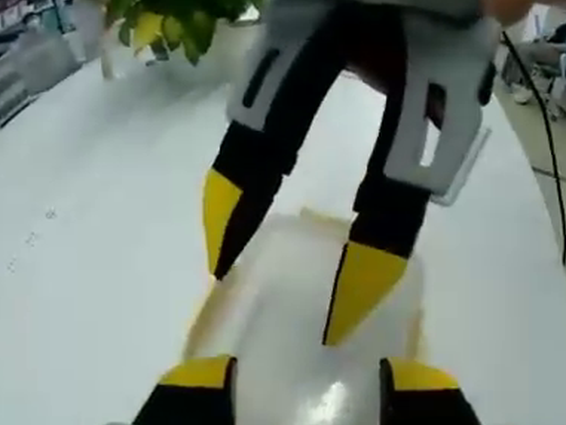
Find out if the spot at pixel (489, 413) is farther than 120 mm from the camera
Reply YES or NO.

YES

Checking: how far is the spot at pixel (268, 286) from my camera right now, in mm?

Estimated at 252 mm.

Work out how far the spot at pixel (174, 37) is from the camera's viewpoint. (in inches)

It's about 15.8 in away.

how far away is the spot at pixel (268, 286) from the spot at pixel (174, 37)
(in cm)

38.6 cm or so.

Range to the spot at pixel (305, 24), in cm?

It's roughly 10.8 cm from the lens.

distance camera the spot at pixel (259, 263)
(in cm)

About 26.8 cm.

